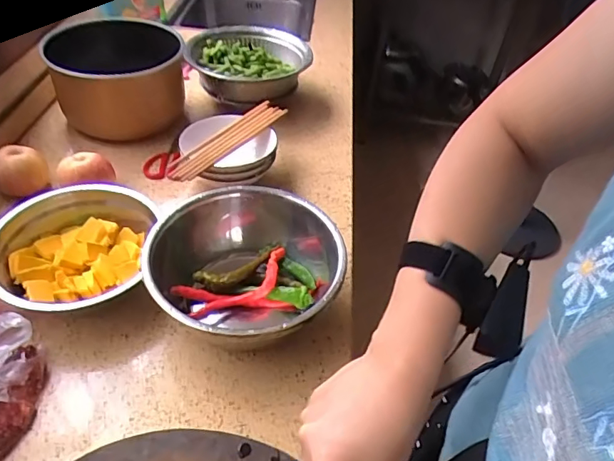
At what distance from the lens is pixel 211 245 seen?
688 mm

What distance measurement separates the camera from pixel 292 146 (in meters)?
0.90

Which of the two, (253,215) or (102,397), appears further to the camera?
(253,215)

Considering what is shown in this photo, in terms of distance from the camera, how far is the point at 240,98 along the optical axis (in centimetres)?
94.0

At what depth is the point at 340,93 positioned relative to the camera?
110.3 centimetres

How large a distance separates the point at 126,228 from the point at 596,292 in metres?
0.60

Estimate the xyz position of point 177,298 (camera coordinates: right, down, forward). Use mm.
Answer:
(-163, 86, 605)

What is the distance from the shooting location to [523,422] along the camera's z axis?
289 millimetres

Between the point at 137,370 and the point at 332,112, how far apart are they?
675 millimetres

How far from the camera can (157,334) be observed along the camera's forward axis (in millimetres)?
592

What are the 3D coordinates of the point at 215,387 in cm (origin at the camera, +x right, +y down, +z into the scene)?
(-10.3, 17.7, 54.4)

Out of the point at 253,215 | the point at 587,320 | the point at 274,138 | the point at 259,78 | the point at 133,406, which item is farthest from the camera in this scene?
the point at 259,78

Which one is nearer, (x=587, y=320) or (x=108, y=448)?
(x=587, y=320)

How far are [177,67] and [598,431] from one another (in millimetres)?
865

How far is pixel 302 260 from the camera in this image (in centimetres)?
68.7

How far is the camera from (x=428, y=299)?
333 mm

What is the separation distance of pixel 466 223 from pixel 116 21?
90.6 cm

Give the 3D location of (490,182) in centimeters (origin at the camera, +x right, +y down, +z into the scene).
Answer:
(13.8, -3.6, 36.2)

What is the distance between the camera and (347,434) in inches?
12.38

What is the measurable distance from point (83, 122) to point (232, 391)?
617 mm

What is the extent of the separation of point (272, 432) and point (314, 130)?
0.61 m

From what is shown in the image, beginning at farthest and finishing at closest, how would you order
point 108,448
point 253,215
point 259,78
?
1. point 259,78
2. point 253,215
3. point 108,448

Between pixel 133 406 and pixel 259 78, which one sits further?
pixel 259 78
